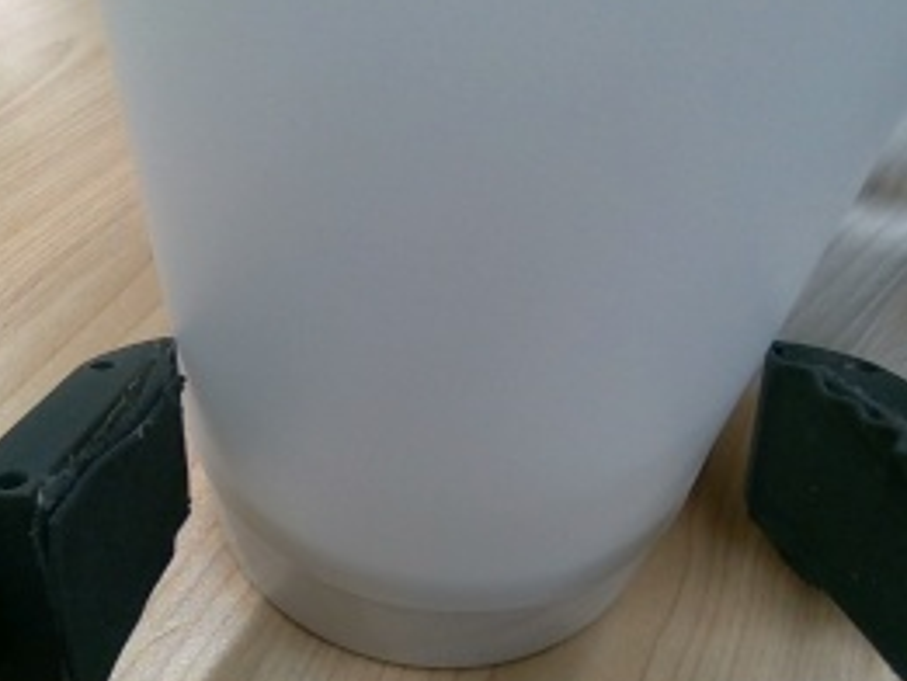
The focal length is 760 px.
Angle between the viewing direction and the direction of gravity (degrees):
45°
